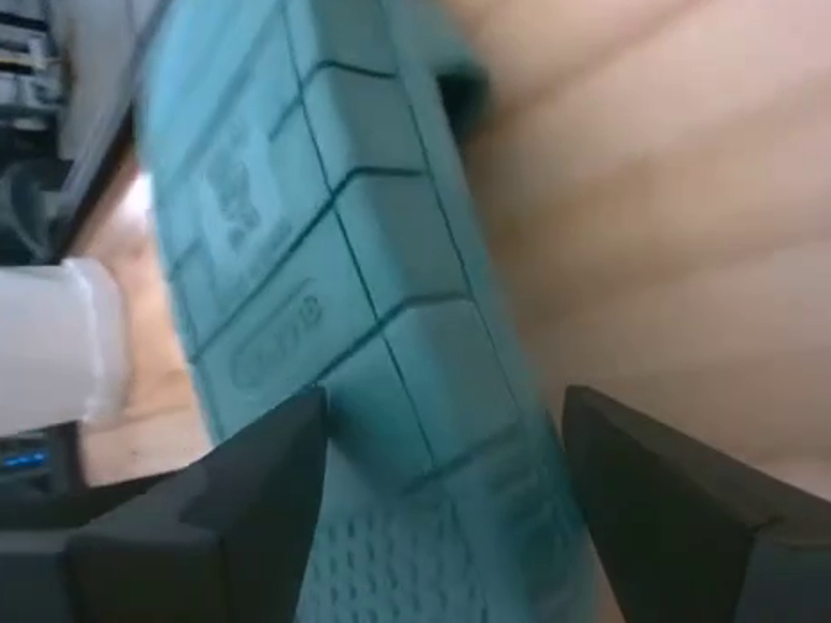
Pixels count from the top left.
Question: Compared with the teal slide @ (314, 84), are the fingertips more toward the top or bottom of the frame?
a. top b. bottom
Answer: b.

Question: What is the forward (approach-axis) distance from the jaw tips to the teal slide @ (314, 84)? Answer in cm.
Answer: 2.0 centimetres

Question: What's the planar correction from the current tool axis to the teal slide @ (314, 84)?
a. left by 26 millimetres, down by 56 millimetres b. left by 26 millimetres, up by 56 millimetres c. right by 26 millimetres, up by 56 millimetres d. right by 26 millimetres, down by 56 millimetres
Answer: b.

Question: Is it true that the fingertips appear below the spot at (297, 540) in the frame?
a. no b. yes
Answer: a.

